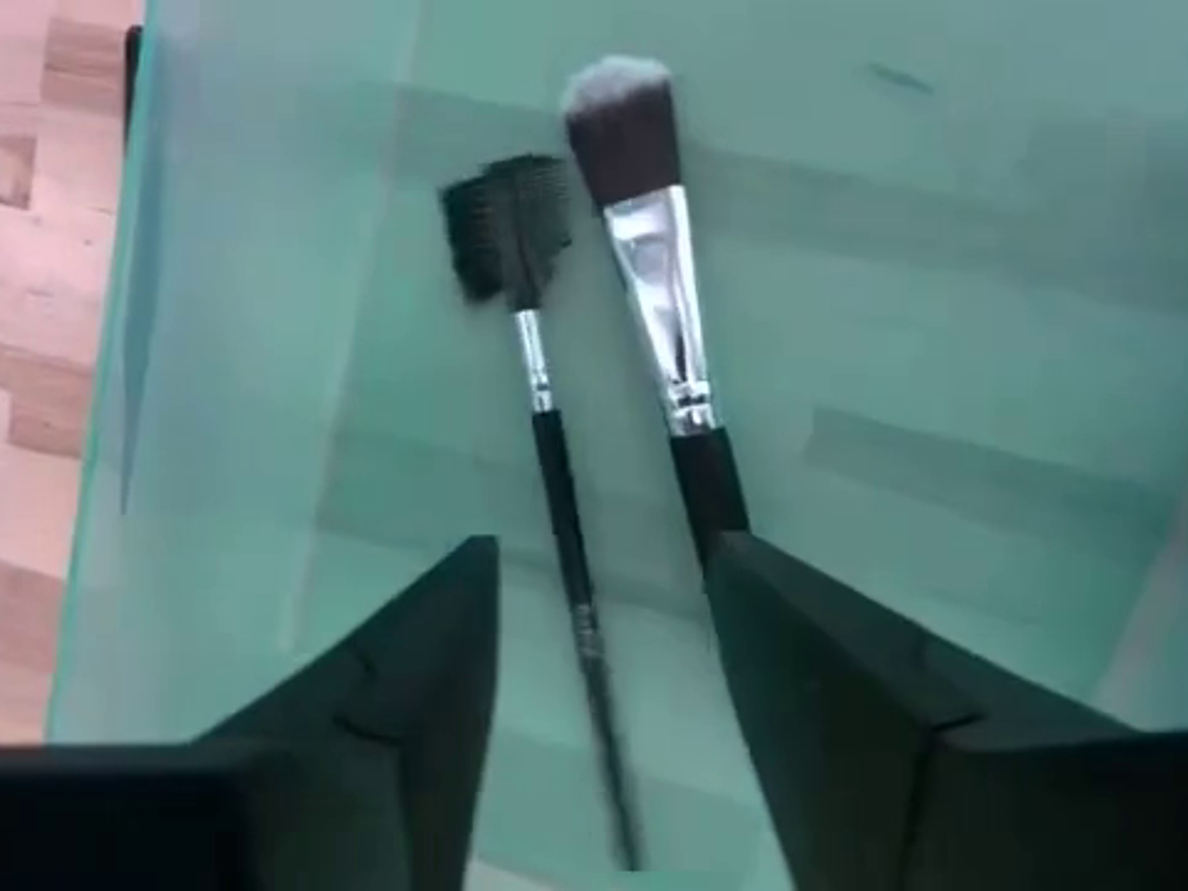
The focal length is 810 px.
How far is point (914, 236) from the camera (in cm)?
15.2
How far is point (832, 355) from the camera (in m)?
0.157
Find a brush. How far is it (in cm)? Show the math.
Position in the image: (619, 124)
Opposite edges: (609, 57), (698, 559)
Apparent size = √((698 − 609)² + (559 − 57)²) = 510 px
Actual size ≈ 10.1 cm
Depth = focal length × actual size ÷ apparent size = 810 × 10.1 ÷ 510 = 16.0 cm
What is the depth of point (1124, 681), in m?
0.155
